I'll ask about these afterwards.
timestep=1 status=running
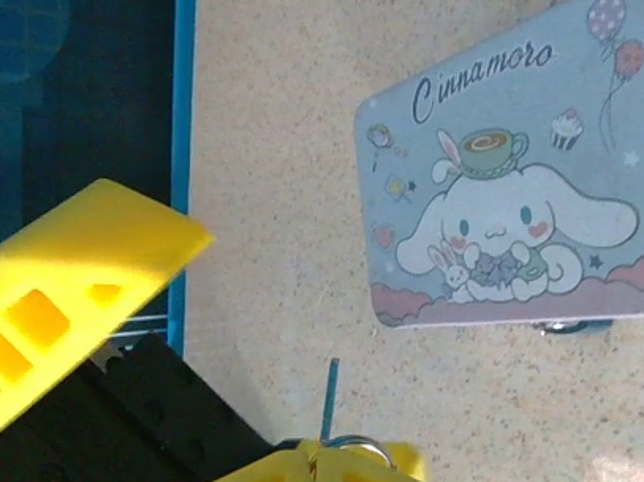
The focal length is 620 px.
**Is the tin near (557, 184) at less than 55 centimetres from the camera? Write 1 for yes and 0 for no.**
1

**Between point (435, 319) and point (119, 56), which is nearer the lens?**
point (435, 319)

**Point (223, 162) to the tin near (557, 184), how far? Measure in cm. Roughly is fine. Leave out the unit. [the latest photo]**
44

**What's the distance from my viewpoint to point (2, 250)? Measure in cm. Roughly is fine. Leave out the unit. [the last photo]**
11

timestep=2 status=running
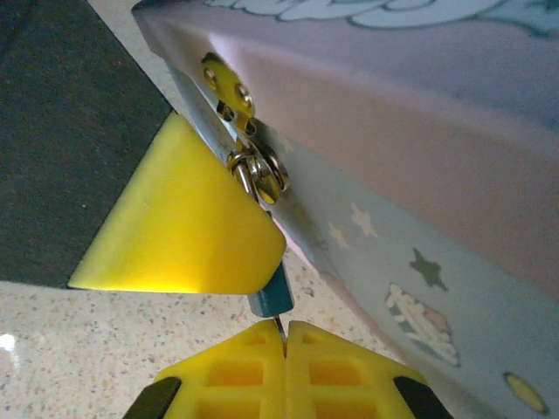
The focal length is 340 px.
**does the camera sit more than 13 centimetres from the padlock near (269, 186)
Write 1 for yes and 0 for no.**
0

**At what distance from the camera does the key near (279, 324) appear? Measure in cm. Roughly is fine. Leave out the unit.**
9

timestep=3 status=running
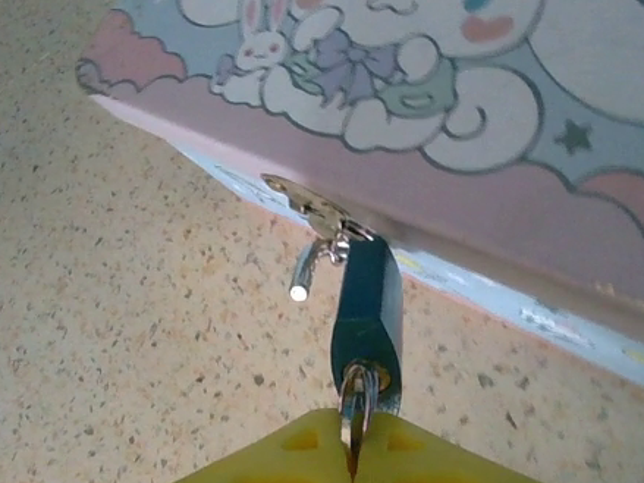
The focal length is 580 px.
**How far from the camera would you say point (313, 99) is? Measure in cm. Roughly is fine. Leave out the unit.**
11

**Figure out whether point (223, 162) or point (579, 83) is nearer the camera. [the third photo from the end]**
point (579, 83)

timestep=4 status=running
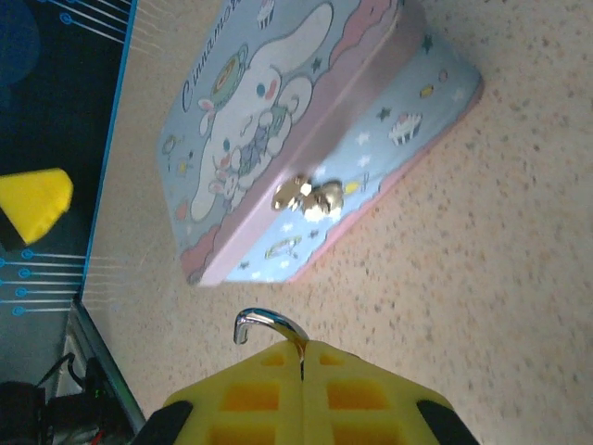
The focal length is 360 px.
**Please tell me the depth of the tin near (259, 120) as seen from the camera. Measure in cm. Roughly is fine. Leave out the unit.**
17

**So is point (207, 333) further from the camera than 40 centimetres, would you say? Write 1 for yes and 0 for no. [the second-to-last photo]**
0

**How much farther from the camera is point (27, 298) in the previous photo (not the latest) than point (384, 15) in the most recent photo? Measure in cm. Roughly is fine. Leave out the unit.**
13

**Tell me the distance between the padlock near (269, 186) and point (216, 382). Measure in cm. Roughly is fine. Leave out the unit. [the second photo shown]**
5

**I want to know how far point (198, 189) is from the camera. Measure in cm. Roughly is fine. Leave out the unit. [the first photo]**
70

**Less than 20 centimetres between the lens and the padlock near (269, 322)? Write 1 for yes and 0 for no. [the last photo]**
1

